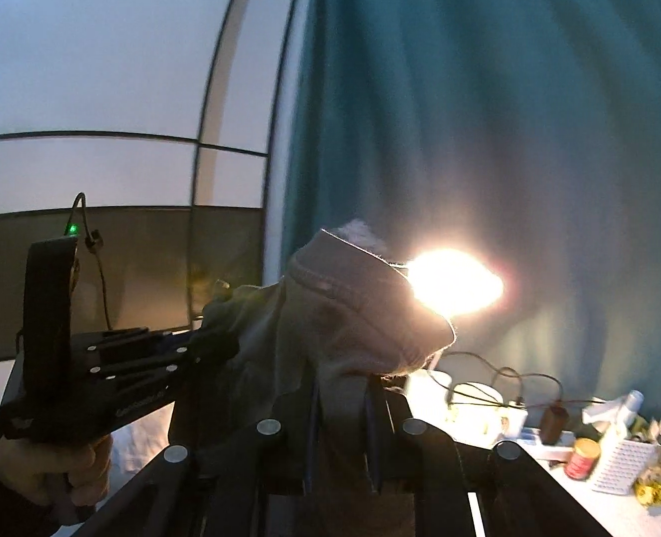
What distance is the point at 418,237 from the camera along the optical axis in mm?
601

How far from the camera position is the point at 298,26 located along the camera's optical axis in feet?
2.13

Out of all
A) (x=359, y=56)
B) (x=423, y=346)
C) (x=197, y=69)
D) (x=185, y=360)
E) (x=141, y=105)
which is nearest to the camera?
(x=423, y=346)

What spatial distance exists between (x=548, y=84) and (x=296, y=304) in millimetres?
526

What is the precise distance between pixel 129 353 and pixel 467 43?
0.69 meters

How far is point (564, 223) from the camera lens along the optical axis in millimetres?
378

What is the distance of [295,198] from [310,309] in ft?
1.97

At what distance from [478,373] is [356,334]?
56.7cm

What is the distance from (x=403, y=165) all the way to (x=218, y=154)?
0.39 m

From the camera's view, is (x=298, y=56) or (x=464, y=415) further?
(x=298, y=56)

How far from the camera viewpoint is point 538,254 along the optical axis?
0.42 m

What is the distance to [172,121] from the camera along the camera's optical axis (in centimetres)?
51.1

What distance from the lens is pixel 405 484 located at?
0.06 m

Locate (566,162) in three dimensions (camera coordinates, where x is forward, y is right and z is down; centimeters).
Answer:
(35.5, 36.3, -17.2)

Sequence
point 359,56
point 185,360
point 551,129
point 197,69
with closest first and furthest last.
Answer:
point 185,360, point 551,129, point 197,69, point 359,56

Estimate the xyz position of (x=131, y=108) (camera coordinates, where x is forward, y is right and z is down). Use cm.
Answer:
(44.0, -37.8, -31.0)

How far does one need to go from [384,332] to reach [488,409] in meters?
0.50

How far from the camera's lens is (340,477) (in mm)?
87

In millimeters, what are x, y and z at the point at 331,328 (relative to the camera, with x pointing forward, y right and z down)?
(117, 0, 23)

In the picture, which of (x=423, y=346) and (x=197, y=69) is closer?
(x=423, y=346)

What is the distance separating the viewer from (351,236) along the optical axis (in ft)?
2.20

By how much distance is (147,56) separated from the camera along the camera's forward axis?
42.7 cm
